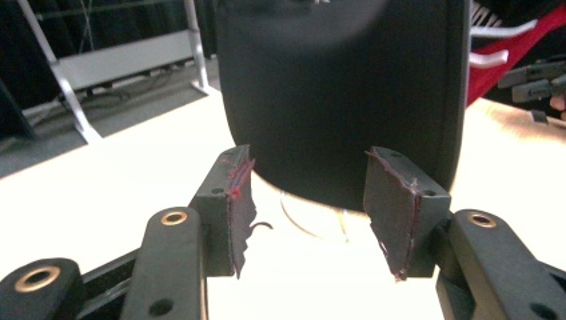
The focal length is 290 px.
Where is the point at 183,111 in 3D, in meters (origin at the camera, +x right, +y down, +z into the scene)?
(-0.183, -0.091, 0.533)

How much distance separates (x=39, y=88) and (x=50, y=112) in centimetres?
14.4

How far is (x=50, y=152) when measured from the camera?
4.703 feet

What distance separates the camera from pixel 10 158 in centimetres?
140.0

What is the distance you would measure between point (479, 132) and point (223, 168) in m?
0.518

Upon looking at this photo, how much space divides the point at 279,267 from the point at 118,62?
166.7 centimetres

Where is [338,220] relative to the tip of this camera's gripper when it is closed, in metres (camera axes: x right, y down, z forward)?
(0.053, 0.061, 0.217)

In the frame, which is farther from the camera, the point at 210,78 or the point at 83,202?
the point at 210,78

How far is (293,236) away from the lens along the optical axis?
315 millimetres

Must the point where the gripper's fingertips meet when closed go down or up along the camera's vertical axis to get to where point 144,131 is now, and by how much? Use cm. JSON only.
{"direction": "up", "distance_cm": 5.6}

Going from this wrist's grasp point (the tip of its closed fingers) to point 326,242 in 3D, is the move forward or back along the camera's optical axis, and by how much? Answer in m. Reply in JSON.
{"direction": "forward", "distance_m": 0.195}

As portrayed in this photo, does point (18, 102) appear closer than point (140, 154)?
No

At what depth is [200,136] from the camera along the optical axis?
0.467 meters

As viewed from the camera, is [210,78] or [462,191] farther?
[210,78]

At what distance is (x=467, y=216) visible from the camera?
0.069 m

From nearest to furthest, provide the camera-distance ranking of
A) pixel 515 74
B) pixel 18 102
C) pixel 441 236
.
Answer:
pixel 441 236, pixel 515 74, pixel 18 102

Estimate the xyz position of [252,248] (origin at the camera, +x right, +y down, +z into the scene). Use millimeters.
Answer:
(-32, 92, 303)

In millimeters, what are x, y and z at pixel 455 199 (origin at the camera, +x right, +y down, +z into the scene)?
(214, 48, 357)

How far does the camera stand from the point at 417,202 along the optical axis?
0.074 metres

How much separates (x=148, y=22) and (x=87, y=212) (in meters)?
1.984

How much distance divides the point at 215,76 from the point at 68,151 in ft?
3.621

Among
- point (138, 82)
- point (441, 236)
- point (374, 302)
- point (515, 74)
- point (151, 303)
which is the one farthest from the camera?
point (138, 82)

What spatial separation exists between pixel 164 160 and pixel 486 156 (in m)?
0.470

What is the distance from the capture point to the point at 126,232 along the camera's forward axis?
31.8 cm

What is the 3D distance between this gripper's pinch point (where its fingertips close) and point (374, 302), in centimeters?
20.2

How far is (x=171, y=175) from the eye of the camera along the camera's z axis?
1.289 ft

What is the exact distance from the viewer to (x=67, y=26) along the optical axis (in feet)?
5.264
